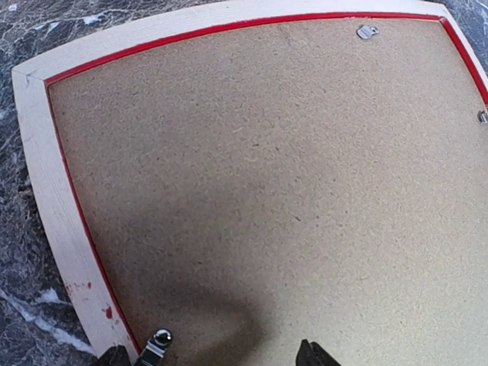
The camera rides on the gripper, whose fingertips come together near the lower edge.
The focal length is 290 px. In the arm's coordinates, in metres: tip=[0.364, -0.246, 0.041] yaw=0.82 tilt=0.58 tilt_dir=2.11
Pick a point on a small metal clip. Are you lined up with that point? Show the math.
Small metal clip: at (151, 356)
Where the gripper would land: (206, 346)
Offset right in the picture ~ -0.023 m
Offset up in the picture ~ -0.001 m
Picture right, in the arm's axes = (cos(yaw), sin(yaw)) = (cos(0.82), sin(0.82)) = (0.682, 0.731)
Picture up, in the arm's axes = (-sin(yaw), cos(yaw)) = (-0.731, 0.682)
Move = offset right * picture right + offset up * picture up = -0.023 * (0.682, 0.731) + (-0.001) * (-0.731, 0.682) = (-0.015, -0.017) m
New position = tip + move = (0.364, -0.246) + (-0.015, -0.017) = (0.349, -0.263) m
Length of the move = sqrt((-0.015)**2 + (-0.017)**2) = 0.023 m
Lined up (within 0.02 m)? 0.023 >= 0.02, so no
